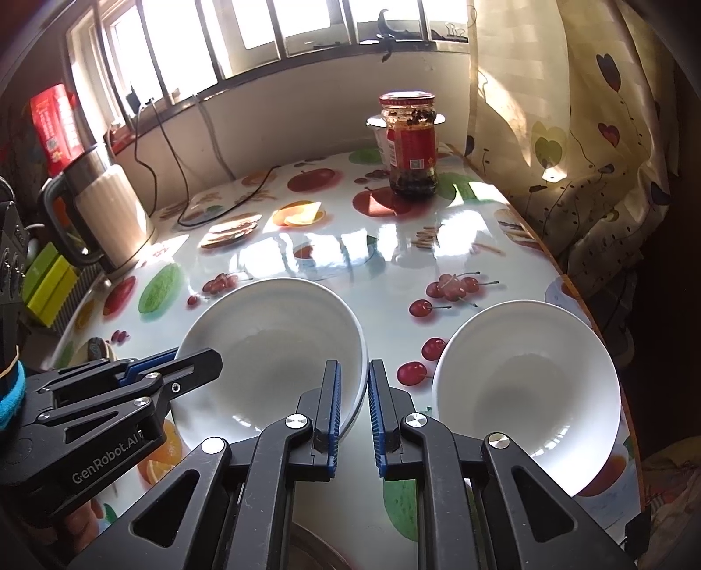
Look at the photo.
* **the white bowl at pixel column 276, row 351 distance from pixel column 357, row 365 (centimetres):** 6
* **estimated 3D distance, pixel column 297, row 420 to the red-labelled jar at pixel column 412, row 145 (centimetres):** 30
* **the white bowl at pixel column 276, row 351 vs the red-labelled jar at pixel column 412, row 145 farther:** red-labelled jar
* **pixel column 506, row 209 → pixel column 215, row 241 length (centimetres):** 39
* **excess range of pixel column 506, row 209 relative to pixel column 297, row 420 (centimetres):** 20
